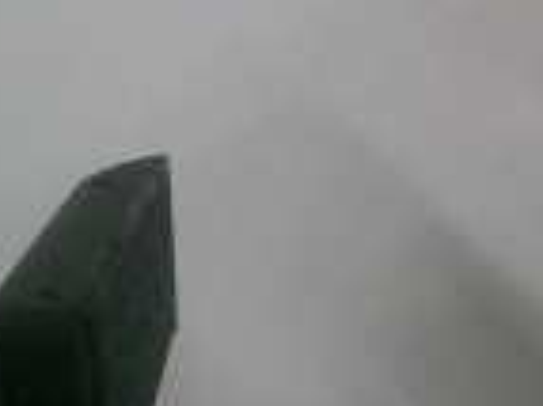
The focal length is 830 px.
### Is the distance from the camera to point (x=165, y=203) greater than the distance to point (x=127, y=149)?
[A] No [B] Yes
[A]

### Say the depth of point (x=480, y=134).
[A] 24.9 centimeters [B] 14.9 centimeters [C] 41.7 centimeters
[B]

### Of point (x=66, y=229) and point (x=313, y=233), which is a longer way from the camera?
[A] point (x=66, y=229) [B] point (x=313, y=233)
[B]

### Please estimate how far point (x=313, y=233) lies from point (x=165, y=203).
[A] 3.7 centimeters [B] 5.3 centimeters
[B]

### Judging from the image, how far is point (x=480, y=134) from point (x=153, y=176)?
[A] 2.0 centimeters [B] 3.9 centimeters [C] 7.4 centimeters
[C]

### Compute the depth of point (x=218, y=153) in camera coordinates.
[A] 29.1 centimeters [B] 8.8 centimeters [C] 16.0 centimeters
[C]

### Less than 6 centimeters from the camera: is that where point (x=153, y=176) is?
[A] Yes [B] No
[B]

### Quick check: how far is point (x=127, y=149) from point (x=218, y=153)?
1.9 centimeters

